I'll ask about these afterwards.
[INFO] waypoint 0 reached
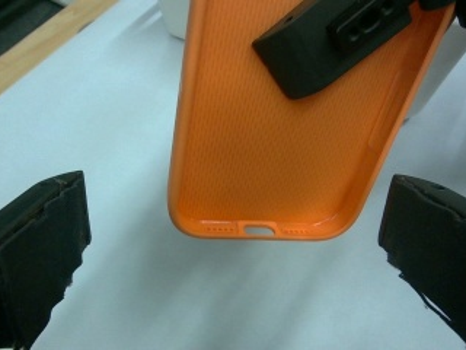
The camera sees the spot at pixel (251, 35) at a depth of 10 centimetres.
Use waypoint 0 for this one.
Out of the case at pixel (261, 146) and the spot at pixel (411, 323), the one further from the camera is the spot at pixel (411, 323).
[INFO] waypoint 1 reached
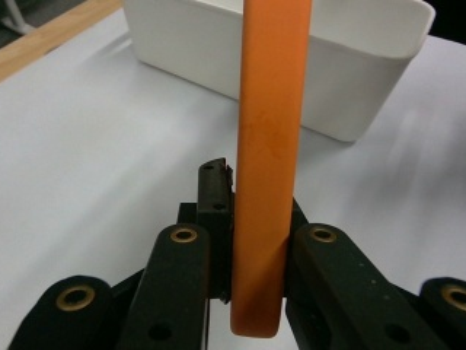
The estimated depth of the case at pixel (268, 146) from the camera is 7 centimetres.
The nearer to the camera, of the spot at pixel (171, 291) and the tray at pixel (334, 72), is the spot at pixel (171, 291).
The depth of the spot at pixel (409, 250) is 24 centimetres.
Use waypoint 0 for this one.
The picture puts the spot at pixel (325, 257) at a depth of 22 centimetres.
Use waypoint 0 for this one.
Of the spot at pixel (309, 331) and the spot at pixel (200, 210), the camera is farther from the spot at pixel (309, 331).
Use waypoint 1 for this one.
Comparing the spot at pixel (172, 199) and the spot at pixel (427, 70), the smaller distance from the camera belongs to the spot at pixel (172, 199).
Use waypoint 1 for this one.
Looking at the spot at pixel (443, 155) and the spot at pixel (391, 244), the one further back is the spot at pixel (443, 155).
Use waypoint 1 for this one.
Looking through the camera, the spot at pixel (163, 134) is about 30 centimetres away.
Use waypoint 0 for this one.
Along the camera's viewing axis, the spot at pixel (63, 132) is 29 centimetres out.
